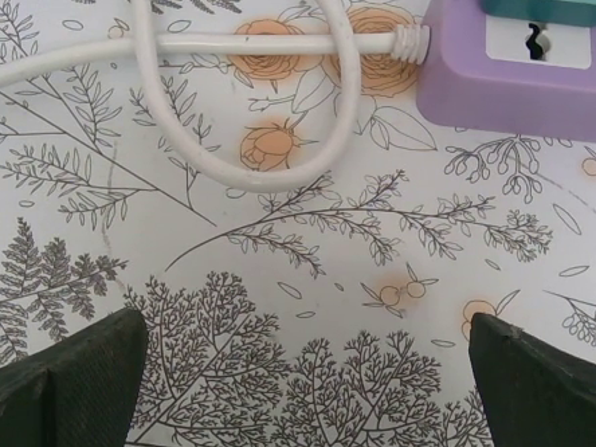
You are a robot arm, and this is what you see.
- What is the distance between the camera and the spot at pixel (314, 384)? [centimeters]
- It's 16.5 centimeters away.
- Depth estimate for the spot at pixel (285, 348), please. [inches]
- It's about 6.6 inches away.
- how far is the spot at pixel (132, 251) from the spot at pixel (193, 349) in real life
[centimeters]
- Close to 3.9 centimeters.
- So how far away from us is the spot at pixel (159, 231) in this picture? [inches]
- It's 7.1 inches away.
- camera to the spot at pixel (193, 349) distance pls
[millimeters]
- Its depth is about 168 millimeters.
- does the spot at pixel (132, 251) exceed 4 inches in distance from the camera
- yes
